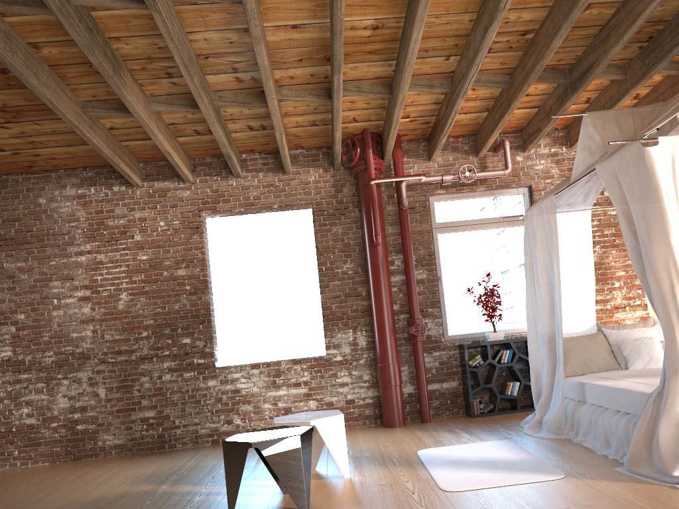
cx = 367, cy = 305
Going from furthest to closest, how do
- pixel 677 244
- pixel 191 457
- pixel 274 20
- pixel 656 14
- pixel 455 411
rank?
pixel 455 411, pixel 191 457, pixel 656 14, pixel 274 20, pixel 677 244

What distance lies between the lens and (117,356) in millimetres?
6757

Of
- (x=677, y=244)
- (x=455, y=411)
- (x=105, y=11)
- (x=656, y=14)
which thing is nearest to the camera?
(x=677, y=244)

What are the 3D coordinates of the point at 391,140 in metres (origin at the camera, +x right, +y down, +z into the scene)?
(0.24, -1.78, 6.31)

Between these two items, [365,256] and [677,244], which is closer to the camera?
[677,244]

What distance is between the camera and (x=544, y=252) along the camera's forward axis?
5.36 meters

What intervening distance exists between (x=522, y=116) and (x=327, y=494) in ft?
16.0

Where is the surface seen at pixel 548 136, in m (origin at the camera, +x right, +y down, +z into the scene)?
(2.21, -2.09, 7.23)

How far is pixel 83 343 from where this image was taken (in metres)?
6.74

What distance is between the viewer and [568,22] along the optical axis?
4394mm

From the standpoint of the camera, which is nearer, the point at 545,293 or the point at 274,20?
the point at 274,20

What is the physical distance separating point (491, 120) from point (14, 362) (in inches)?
237

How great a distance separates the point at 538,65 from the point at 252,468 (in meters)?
4.30

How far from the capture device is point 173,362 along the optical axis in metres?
6.79

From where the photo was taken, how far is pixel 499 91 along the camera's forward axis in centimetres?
606

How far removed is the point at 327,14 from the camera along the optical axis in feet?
14.5

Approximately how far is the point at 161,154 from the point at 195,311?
1840 millimetres

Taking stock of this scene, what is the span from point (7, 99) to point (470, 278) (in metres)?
5.08

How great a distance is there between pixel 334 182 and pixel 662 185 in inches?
165

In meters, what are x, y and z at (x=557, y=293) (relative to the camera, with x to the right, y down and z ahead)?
(1.64, -0.10, 5.08)

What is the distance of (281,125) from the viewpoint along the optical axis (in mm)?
5666

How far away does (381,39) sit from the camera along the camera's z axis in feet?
15.9
